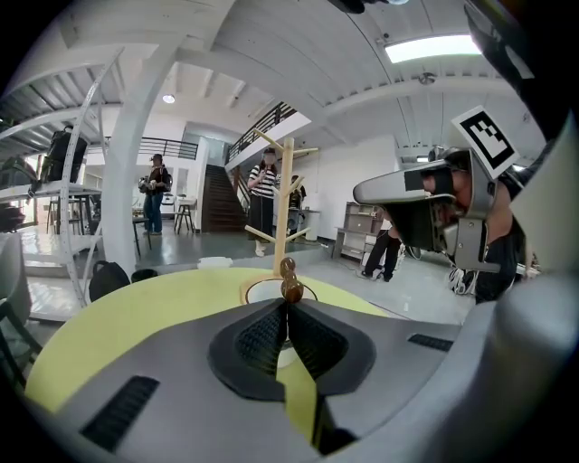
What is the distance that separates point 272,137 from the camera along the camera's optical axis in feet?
9.662

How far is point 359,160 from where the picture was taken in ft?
8.674

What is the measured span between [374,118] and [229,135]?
7176mm

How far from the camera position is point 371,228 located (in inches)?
100.36

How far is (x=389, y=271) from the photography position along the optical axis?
1.882m

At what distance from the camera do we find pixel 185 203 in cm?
263.9

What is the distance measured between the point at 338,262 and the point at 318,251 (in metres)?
0.524

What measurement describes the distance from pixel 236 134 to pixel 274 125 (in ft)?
13.745

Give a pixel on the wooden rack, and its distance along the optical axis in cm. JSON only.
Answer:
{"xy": [284, 200], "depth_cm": 26.1}

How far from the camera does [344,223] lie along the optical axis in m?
3.063

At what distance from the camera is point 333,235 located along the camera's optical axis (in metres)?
3.324

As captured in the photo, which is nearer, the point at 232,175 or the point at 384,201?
the point at 384,201

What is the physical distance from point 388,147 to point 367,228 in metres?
1.763

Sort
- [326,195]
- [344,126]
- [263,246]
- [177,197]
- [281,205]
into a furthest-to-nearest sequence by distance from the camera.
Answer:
[177,197] → [326,195] → [344,126] → [263,246] → [281,205]

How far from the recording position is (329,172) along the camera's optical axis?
325.6 cm

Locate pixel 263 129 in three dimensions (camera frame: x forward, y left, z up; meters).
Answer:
(3.772, 0.741, 3.321)

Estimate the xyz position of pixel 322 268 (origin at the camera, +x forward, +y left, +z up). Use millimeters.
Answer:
(2504, -682, -687)

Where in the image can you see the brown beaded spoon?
(289,283)

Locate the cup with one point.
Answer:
[272,292]

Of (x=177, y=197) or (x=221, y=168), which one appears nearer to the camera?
(x=177, y=197)
